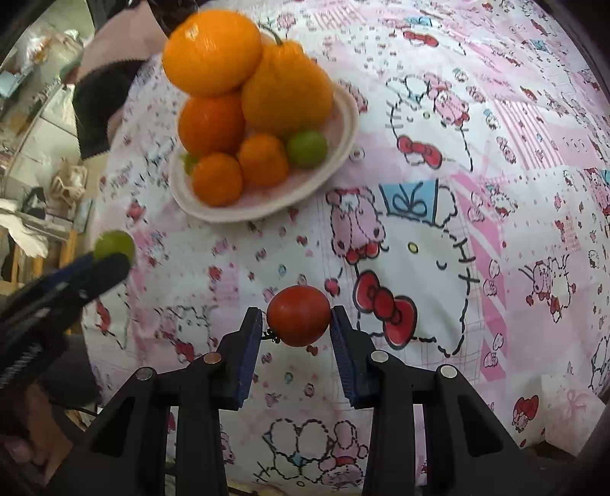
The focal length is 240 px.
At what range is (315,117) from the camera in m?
0.172

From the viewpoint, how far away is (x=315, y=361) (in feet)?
0.507

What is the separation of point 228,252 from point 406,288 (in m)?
0.144

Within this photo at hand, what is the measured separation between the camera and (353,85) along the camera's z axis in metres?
0.202

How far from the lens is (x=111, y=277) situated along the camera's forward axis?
10.4 cm

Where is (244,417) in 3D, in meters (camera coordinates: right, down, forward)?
(-0.041, 0.131, 0.152)

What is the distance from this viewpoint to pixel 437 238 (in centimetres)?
14.9

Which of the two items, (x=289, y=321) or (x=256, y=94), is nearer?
(x=289, y=321)

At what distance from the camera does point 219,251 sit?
0.197 m

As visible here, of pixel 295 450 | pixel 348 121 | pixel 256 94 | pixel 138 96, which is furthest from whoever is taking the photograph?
pixel 138 96

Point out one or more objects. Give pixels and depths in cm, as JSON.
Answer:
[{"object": "small red tomato", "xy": [298, 316], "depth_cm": 11.0}]

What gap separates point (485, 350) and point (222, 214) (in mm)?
228

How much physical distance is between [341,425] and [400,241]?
0.140 m

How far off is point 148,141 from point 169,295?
0.807 feet

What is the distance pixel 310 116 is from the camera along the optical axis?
0.554 feet

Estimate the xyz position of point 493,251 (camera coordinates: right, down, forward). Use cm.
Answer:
(14.7, -0.1, 12.8)

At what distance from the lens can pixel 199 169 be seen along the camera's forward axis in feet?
0.574

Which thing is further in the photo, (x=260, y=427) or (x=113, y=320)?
(x=113, y=320)
